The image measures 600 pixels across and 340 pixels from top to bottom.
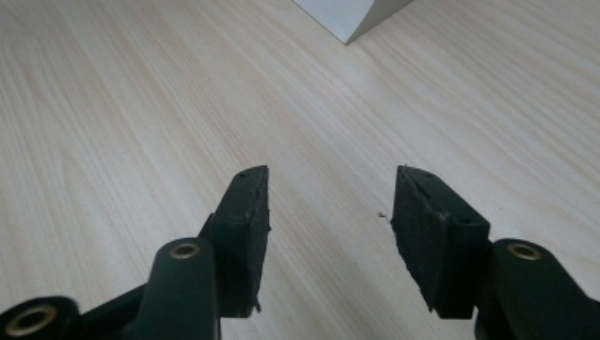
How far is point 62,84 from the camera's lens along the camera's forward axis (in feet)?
0.726

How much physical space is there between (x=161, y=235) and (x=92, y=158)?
6.7cm

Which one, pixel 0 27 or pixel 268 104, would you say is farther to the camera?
pixel 0 27

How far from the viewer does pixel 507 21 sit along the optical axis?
0.230 metres

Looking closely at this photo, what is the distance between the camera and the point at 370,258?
170 mm

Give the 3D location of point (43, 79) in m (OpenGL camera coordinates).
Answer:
(-0.168, 0.059, -0.223)

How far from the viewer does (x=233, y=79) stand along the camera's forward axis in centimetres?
21.8

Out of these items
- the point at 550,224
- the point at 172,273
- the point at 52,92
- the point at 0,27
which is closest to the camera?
the point at 172,273

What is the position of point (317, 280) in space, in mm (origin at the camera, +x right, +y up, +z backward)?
(8, -54, -167)

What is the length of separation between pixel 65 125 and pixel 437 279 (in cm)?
22.5

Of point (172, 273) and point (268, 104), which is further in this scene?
point (268, 104)

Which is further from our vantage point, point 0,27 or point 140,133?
point 0,27

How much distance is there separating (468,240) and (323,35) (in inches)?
7.56

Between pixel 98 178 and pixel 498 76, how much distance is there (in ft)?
0.811

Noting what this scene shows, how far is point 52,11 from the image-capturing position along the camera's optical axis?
248mm

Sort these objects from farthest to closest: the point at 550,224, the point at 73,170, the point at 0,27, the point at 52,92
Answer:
the point at 0,27 → the point at 52,92 → the point at 73,170 → the point at 550,224

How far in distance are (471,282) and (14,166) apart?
0.240 meters

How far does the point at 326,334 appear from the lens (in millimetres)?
157

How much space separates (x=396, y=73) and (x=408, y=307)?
0.452 feet

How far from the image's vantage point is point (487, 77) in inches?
8.35

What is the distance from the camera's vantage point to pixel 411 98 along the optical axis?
0.680 feet

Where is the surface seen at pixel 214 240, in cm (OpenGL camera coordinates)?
(-1.8, -1.5, -7.4)

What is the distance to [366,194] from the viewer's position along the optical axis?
0.603 ft
